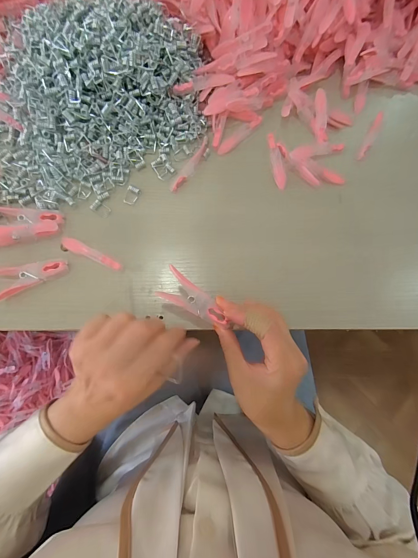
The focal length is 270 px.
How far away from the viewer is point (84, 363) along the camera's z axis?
22.1 cm

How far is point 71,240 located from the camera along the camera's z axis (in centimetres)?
30.7

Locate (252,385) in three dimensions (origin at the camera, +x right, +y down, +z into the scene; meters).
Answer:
(0.040, 0.097, 0.243)

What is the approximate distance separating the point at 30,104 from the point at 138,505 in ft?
1.414

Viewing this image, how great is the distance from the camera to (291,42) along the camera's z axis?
365 mm

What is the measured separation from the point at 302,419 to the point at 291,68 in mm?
443

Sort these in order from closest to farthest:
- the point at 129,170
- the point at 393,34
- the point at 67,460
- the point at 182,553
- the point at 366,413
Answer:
the point at 182,553 → the point at 67,460 → the point at 129,170 → the point at 393,34 → the point at 366,413

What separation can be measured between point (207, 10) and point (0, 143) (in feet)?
1.038

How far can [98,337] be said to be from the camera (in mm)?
220

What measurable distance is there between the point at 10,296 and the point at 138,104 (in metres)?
0.270

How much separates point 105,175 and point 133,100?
97 mm

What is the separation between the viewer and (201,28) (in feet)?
1.146

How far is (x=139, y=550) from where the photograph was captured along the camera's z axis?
0.574 feet

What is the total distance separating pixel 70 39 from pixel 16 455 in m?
0.431

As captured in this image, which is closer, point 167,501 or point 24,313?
point 167,501

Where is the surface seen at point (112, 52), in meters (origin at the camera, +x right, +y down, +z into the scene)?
(-0.109, -0.257, 0.303)

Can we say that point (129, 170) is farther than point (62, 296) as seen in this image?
Yes

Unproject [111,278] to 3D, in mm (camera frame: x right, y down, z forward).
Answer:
(-109, 0, 300)

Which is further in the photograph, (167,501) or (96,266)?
(96,266)

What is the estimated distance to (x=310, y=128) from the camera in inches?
14.19

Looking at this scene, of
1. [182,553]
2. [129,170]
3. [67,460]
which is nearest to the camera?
[182,553]

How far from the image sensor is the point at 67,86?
31.1 cm

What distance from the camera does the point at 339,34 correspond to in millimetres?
367
